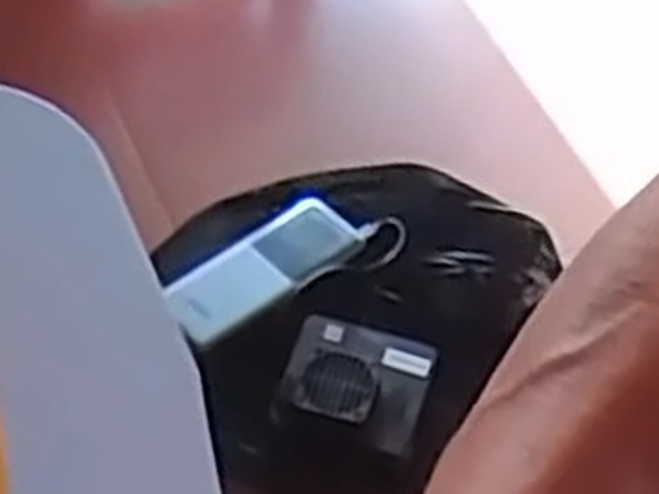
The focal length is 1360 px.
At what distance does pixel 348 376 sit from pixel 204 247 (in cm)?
16.2

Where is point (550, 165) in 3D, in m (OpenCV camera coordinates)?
(0.250, -0.092, 1.559)

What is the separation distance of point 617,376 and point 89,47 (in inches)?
58.30

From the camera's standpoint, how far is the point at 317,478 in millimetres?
750

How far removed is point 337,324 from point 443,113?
822mm

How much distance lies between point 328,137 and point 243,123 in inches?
4.61

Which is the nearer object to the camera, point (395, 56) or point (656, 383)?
point (656, 383)

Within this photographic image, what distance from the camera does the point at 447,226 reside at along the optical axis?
2.680ft

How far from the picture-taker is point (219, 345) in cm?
77.6

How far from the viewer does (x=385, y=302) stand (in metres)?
0.801

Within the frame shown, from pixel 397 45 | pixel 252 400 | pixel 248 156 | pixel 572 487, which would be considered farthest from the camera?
pixel 248 156

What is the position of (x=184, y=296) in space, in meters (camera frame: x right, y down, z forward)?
(-0.084, 0.029, 0.781)

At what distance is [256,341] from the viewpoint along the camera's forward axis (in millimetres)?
785

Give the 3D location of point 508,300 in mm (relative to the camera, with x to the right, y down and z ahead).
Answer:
(101, 31, 778)

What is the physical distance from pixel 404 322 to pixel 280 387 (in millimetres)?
83

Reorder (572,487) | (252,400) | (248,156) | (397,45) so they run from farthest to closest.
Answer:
(248,156) → (397,45) → (252,400) → (572,487)

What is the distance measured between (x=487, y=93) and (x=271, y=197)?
68.4 centimetres

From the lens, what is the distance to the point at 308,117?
5.382 ft

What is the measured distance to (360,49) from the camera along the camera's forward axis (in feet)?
5.049

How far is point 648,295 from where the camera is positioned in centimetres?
29.3

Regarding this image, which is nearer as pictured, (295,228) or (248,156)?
(295,228)

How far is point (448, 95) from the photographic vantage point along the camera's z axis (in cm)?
154.7
